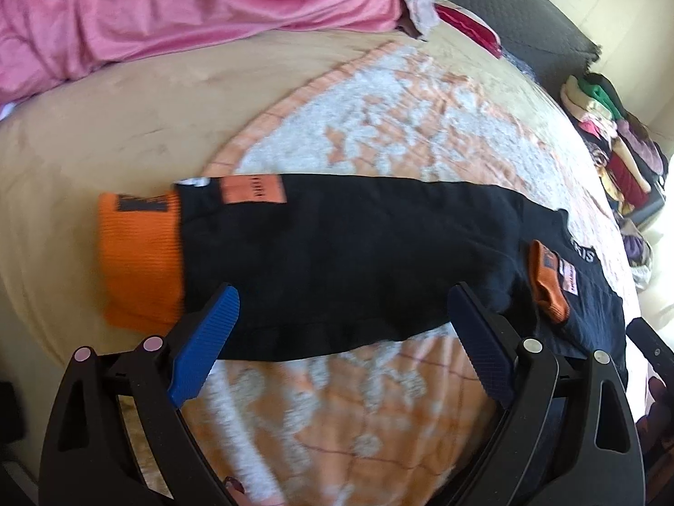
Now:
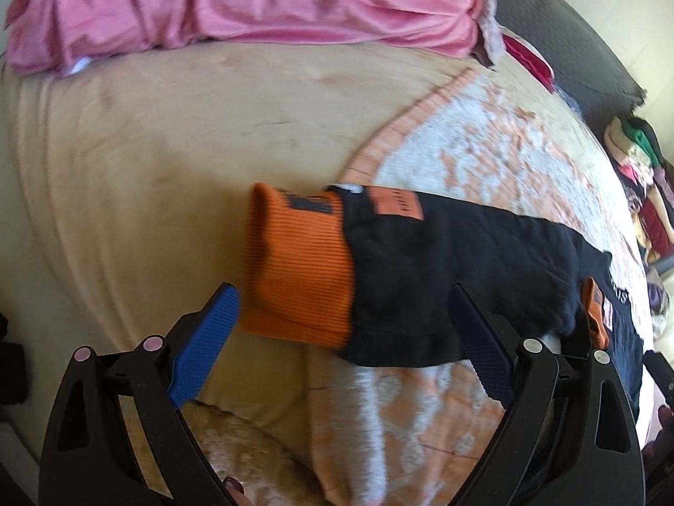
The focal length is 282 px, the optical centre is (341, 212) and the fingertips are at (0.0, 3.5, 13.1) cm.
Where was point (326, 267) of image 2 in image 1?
[155, 262]
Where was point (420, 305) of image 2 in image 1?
[265, 293]
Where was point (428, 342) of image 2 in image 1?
[278, 333]
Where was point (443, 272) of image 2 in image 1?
[300, 255]
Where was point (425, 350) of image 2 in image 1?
[277, 342]
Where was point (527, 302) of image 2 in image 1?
[434, 280]
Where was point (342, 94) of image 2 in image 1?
[223, 90]
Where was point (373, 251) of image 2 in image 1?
[207, 242]
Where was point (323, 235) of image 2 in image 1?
[156, 232]
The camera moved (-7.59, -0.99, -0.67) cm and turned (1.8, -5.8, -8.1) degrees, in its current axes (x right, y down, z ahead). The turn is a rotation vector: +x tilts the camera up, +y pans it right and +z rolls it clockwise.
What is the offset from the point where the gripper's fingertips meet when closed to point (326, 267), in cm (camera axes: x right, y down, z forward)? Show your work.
Same point in image 1: (155, 262)
Lens distortion: too large to triangulate
Depth by eye ≈ 13.0 cm
Right of the camera = (x − centre x) × depth ÷ focal length = (326 − 341) × 13.0 ÷ 282 = -0.7 cm
Down from the camera = (y − centre y) × depth ÷ focal length = (267 − 212) × 13.0 ÷ 282 = 2.5 cm
Offset = (right, down, depth) − fingertips = (-0.7, 2.5, 13.0) − (0.0, 3.5, 13.1) = (-0.7, -1.0, -0.1) cm
Would closing now pinch that exact spot? yes
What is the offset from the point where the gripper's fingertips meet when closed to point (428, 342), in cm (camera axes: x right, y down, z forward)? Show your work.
Same point in image 1: (278, 333)
Lens distortion: too large to triangulate
Depth by eye ≈ 13.9 cm
Right of the camera ≈ 4.8 cm
Down from the camera ≈ 7.2 cm
Offset = (right, down, depth) − fingertips = (4.8, 7.2, 13.9) − (0.0, 3.5, 13.1) = (4.8, 3.7, 0.8) cm
Would closing now pinch that exact spot? no
